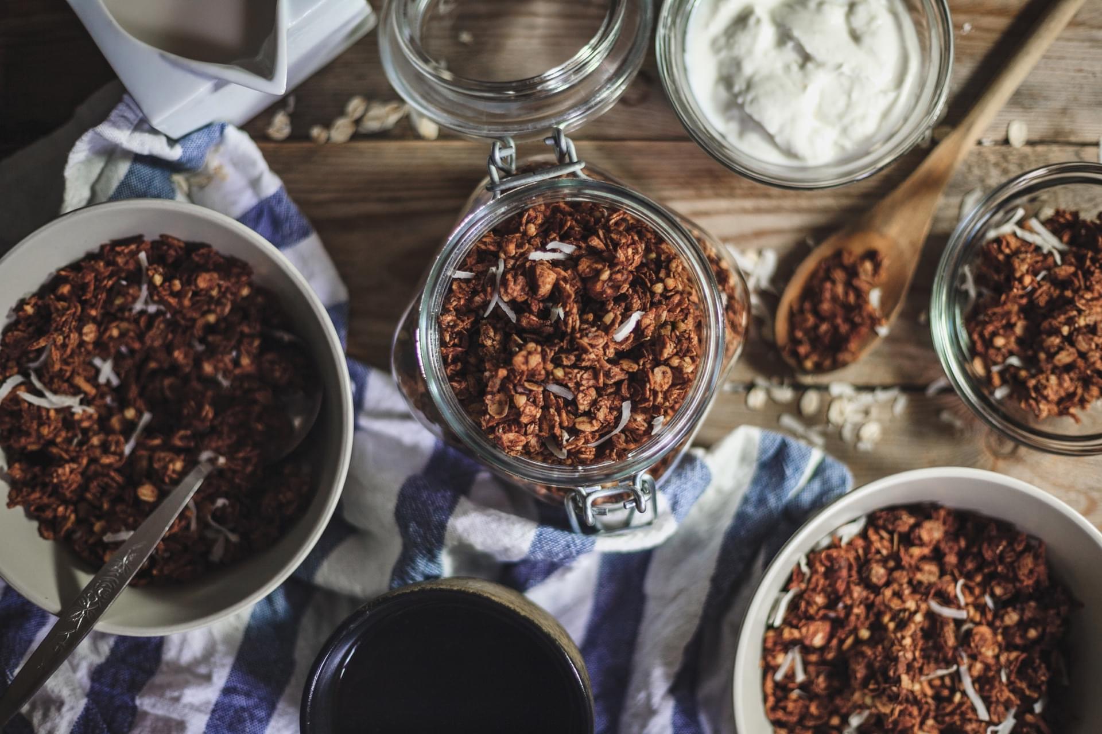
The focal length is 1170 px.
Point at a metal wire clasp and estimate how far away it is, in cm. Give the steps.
Position in the image: (509, 163)
Endpoints: (487, 171), (577, 153)
Span in the image = √((577 − 487)² + (171 − 153)²) = 92 px
Real span ≈ 3.0 cm
Depth = focal length × real span / span in the image = 1170 × 3.0 / 92 = 38.2 cm
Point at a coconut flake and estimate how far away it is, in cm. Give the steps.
Position in the image: (971, 688)
Endpoints: (957, 651), (984, 720)
Span in the image = √((984 − 957)² + (720 − 651)²) = 74 px
Real span ≈ 2.7 cm
Depth = focal length × real span / span in the image = 1170 × 2.7 / 74 = 42.7 cm
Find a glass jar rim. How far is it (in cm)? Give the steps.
Position in the image: (442, 287)
Endpoints: (475, 210), (667, 452)
Span in the image = √((667 − 475)² + (452 − 210)²) = 309 px
Real span ≈ 9.7 cm
Depth = focal length × real span / span in the image = 1170 × 9.7 / 309 = 36.7 cm
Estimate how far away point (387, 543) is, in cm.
44.2
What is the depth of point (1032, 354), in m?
0.43
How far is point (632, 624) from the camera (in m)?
0.45
